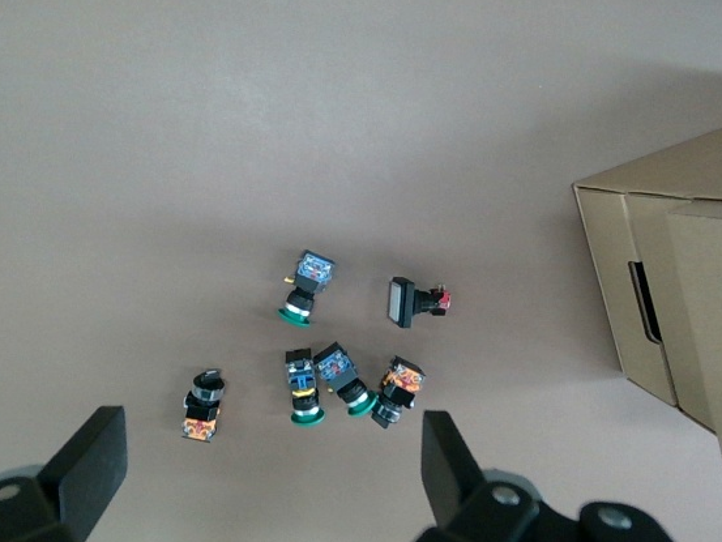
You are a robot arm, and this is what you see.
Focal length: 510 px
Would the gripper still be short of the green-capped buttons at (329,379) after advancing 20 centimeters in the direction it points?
yes
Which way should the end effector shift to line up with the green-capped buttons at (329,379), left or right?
right
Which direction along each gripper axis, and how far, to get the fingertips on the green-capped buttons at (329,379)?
right: 3.3 centimeters; down: 13.9 centimeters; forward: 37.3 centimeters
